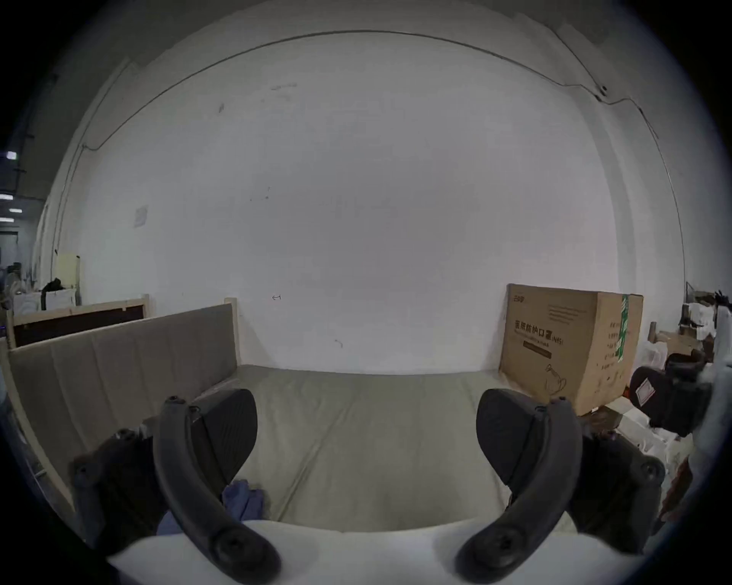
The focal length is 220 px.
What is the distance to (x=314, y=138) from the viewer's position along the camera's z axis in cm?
100.8

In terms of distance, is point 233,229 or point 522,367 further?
point 233,229

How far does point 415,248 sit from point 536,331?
0.719m

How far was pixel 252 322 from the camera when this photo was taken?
108.3 cm

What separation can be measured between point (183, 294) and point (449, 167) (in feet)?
5.850

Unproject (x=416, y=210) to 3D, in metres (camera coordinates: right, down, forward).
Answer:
(0.254, -0.424, 1.034)

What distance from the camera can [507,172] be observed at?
993 mm

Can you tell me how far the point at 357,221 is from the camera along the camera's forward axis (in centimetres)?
104.3

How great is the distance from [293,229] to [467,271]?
92.8cm

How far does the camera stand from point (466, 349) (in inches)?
42.50

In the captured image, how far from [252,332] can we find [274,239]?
525mm

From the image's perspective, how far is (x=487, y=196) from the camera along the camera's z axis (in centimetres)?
101.6

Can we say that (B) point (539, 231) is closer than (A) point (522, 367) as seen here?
No

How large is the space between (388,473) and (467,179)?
133.4 cm

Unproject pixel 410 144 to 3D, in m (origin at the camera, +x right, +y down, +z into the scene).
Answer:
(0.243, -0.826, 1.003)

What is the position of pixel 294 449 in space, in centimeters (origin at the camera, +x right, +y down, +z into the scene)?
(-20.8, 45.0, 49.8)

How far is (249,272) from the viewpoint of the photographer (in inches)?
41.96

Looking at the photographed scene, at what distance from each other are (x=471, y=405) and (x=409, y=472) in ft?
1.419

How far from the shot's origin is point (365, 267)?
1.058 meters

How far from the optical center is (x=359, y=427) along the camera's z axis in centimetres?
63.3
